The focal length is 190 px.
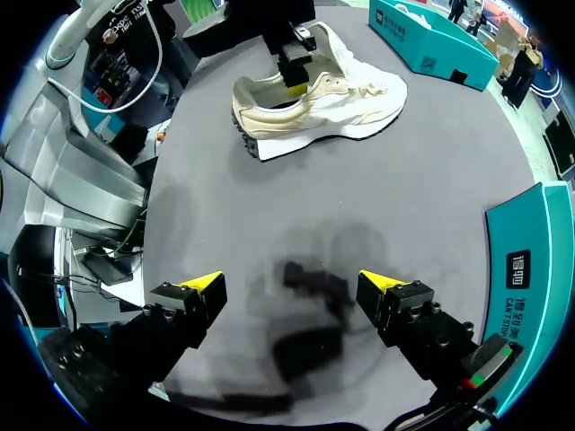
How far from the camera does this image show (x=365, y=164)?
0.26 metres

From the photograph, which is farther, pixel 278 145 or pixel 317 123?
pixel 278 145

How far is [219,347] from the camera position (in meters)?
0.21

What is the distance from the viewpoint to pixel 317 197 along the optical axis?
255mm

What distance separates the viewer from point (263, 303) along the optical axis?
224 mm

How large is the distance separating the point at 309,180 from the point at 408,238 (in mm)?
160

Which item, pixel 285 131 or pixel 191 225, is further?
pixel 191 225

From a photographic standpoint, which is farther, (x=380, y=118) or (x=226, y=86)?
(x=226, y=86)

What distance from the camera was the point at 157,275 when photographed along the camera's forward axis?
25.8cm

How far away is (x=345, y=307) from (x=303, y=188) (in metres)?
0.17

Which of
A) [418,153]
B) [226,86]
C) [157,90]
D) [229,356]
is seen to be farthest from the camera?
[157,90]

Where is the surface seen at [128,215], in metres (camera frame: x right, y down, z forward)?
(-0.595, 0.032, 0.508)

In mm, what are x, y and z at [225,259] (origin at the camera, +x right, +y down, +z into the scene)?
(-93, 75, 249)

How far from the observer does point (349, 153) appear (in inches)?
10.50

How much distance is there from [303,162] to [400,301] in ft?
0.78

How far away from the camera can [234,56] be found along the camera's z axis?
1.374 feet

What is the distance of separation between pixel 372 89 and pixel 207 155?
0.29m

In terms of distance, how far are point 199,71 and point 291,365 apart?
2.416 feet

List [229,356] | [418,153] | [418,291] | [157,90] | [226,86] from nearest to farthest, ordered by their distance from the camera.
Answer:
[418,291]
[229,356]
[418,153]
[226,86]
[157,90]

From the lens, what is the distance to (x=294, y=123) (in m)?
0.23

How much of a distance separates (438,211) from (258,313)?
29.4cm

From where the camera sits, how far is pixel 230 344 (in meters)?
0.21

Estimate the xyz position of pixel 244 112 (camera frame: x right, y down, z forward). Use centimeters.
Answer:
(-5.8, -11.7, 21.3)
